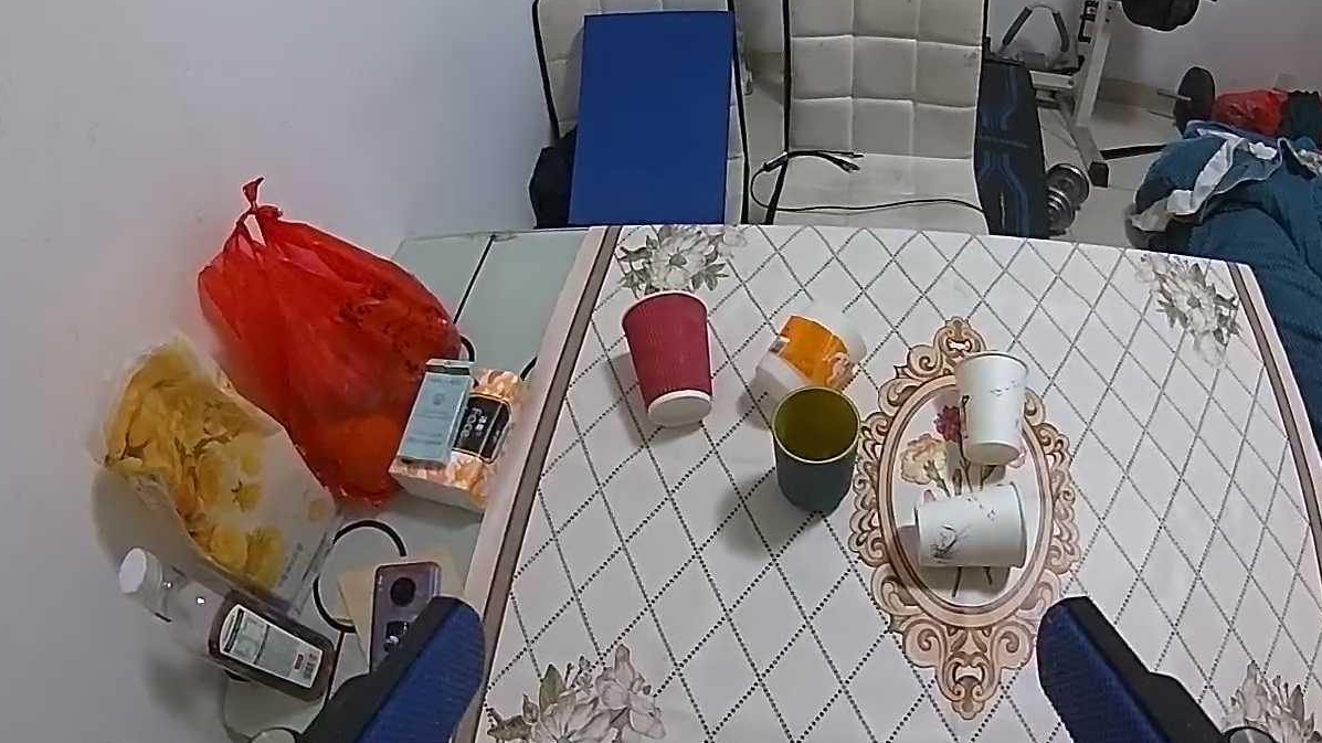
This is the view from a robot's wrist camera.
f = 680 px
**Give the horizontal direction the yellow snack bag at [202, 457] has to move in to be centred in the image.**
Right

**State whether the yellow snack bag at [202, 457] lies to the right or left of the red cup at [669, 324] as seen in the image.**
Left

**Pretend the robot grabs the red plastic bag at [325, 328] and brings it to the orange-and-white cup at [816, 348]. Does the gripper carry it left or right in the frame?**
Right

